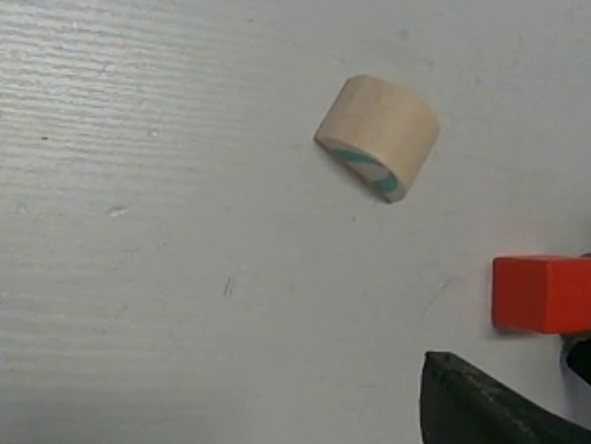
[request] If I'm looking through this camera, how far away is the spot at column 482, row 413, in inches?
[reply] around 4 inches
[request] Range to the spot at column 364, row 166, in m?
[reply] around 0.29 meters
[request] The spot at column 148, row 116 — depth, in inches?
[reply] around 10 inches
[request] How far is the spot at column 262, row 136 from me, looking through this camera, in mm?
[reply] around 281 millimeters
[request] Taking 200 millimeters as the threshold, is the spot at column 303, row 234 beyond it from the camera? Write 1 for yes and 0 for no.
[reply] 1
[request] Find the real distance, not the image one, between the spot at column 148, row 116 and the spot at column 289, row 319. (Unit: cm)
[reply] around 9 centimeters
